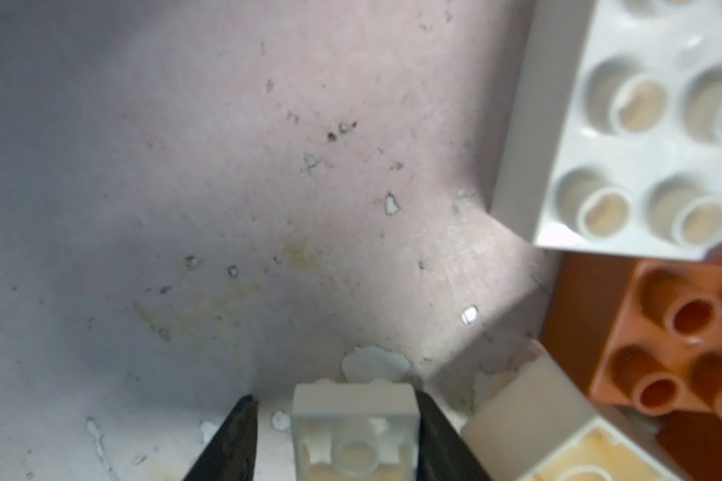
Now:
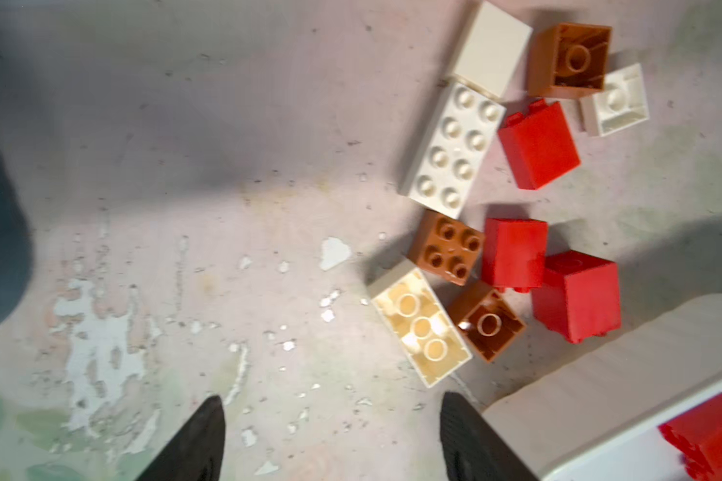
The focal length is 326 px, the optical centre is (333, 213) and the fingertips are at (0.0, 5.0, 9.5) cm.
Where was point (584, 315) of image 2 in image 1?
out of view
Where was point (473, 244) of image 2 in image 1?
out of view
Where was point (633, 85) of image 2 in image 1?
out of view
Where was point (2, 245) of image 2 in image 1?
out of view
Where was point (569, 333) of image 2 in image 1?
out of view
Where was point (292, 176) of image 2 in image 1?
[229, 257]
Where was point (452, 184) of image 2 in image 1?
[682, 165]
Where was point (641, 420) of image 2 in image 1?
out of view
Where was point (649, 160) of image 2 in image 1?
out of view
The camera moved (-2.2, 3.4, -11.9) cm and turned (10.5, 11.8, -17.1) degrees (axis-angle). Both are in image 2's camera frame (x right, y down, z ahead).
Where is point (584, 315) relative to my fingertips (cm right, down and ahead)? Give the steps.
In image 1: out of view, so can't triangulate
Estimated depth: about 18.9 cm
Right of the camera: about 14.6 cm
Down from the camera: about 5.5 cm
Offset = (right, down, depth) - fingertips = (14.6, 5.5, 18.9) - (0.0, 5.0, 9.5) = (14.6, 0.5, 9.4) cm
Is that point where the fingertips would close? no
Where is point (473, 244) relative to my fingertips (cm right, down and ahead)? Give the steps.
In image 1: out of view, so can't triangulate
Estimated depth: about 18.8 cm
Right of the camera = (x - centre x) * depth / focal length = (473 - 333) * 18.8 / 326 = 8.1 cm
Down from the camera = (y - centre y) * depth / focal length = (244 - 213) * 18.8 / 326 = 1.8 cm
Offset = (right, down, depth) - fingertips = (8.1, 1.8, 18.8) - (0.0, 5.0, 9.5) = (8.1, -3.2, 9.3) cm
Is that point where the fingertips would close? no
